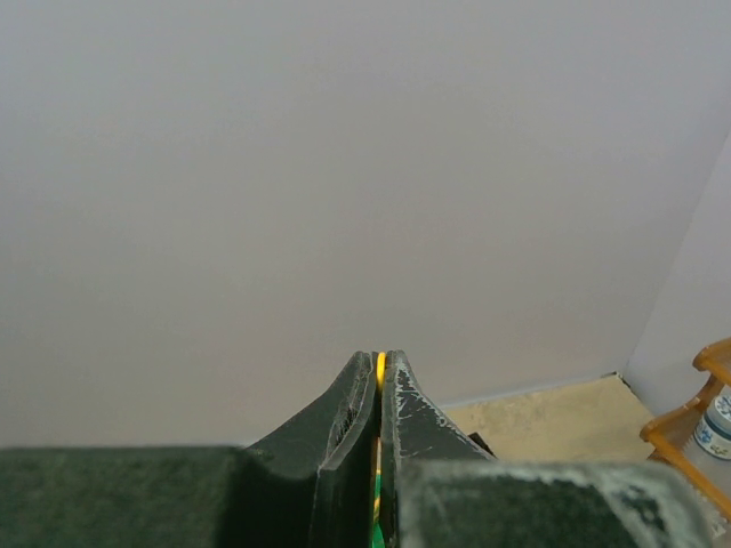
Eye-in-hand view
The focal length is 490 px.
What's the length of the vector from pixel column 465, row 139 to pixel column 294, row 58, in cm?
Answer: 23.9 cm
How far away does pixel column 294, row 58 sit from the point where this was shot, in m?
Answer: 0.546 m
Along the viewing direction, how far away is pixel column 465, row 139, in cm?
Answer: 64.4 cm
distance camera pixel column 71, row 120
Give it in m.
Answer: 0.533 m
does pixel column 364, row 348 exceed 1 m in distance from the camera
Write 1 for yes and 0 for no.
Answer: 0
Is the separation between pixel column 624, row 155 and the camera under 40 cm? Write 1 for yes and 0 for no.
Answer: 0
